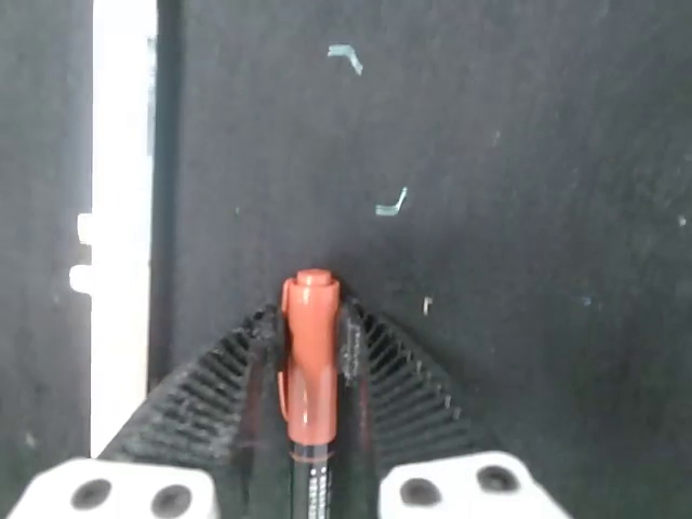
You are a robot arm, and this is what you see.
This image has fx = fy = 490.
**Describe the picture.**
A gripper with black ribbed fingers holds a red-capped marker over a dark surface with a few small light scraps or marks and a long white object on the left.

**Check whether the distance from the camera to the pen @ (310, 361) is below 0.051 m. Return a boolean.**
False

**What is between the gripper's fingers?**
A marker with a red cap

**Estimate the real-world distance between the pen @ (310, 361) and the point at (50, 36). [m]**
The estimated distance from the point at (50, 36) to the pen @ (310, 361) is 0.097 m.

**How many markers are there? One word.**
One

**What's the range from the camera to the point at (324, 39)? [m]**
Along the camera's viewing axis, the point at (324, 39) is 0.111 m out.

